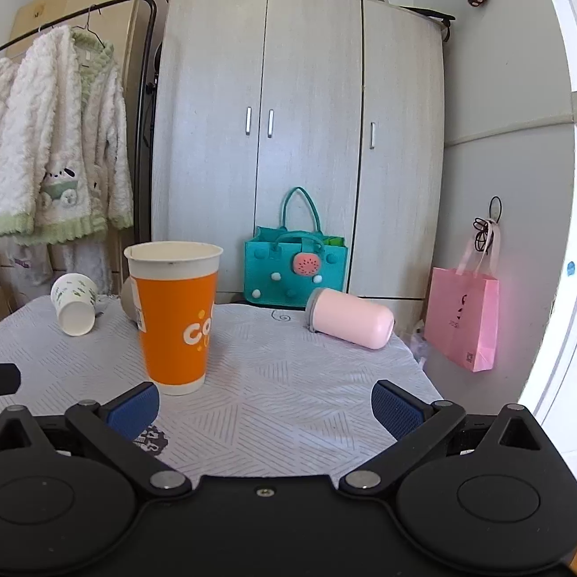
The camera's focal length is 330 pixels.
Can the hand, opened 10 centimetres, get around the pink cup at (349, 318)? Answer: yes
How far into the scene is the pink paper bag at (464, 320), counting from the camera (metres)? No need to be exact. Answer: It's 0.85 metres away.
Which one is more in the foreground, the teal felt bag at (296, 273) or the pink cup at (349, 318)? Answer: Looks like the pink cup.
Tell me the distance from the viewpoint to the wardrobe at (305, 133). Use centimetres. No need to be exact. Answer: Maybe 100 centimetres.
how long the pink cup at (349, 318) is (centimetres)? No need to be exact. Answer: Approximately 12 centimetres.
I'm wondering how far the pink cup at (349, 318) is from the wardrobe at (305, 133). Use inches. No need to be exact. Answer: ~33 inches
